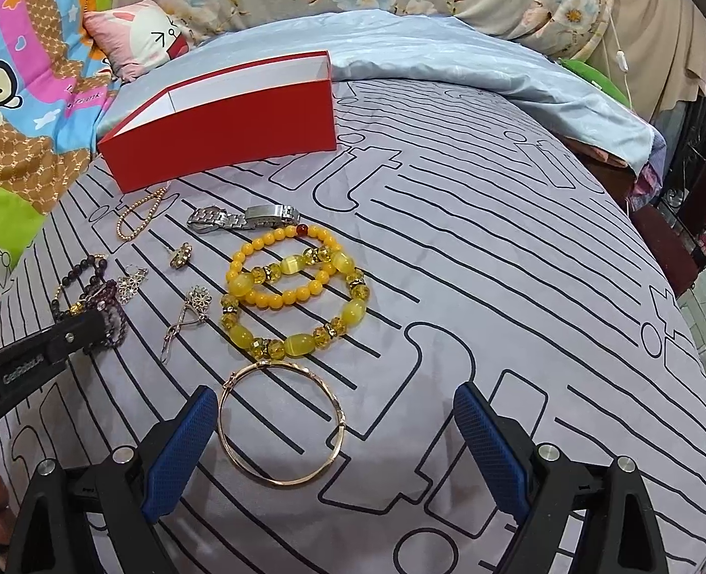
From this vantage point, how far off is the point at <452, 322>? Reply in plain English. In camera coordinates, the point at <452, 322> has a depth of 152mm.
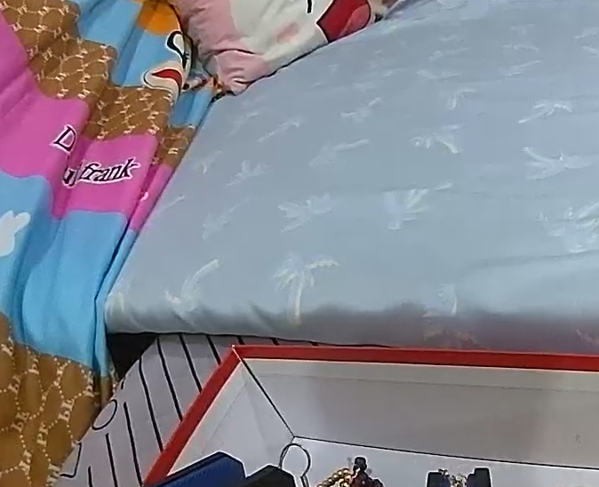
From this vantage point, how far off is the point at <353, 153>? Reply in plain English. In camera coordinates, the point at <353, 153> has a depth of 440mm.
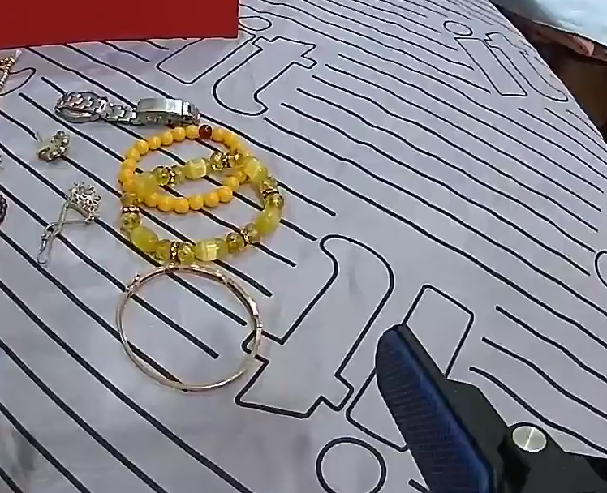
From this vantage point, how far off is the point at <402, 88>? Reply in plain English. In camera coordinates, the point at <402, 88> has a depth of 323mm.
